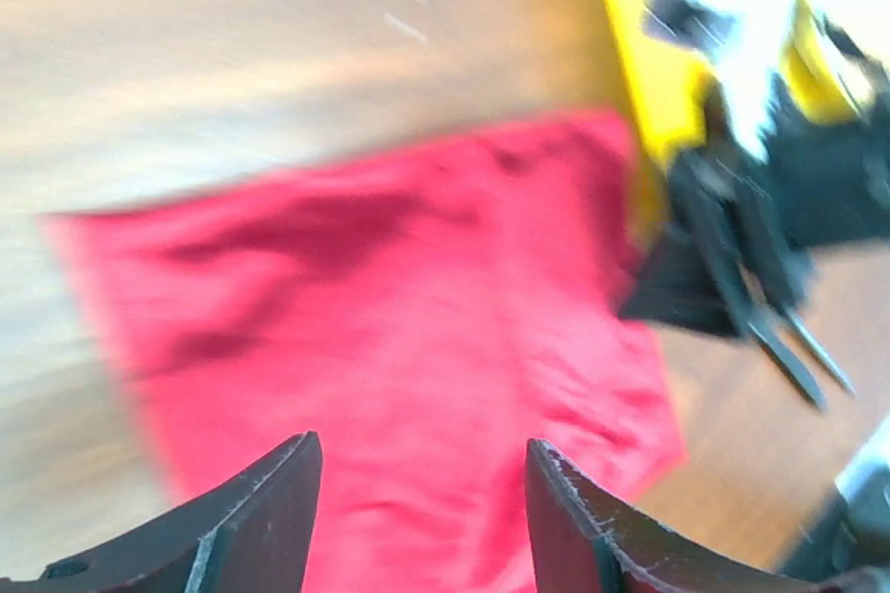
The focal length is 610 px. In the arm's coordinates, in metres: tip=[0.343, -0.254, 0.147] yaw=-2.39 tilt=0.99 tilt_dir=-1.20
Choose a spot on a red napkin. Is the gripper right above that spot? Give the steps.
Red napkin: pixel (404, 305)
Spot straight below the gripper: (278, 418)
Gap right in the image ≈ 0.060 m
Gap up in the image ≈ 0.053 m
Image right, in the arm's axes = (cos(yaw), sin(yaw)) = (cos(-2.39), sin(-2.39)) = (-0.731, -0.683)
Image up, in the arm's axes = (-sin(yaw), cos(yaw)) = (0.683, -0.731)
Move = gap right * image right + gap up * image up = 0.060 * (-0.731, -0.683) + 0.053 * (0.683, -0.731) = (-0.008, -0.080) m
New position = tip + move = (0.343, -0.254) + (-0.008, -0.080) = (0.335, -0.334) m
Distance to move = sqrt((-0.008)^2 + (-0.080)^2) = 0.080 m
Lined up (within 0.02 m)? 0.080 >= 0.02, so no
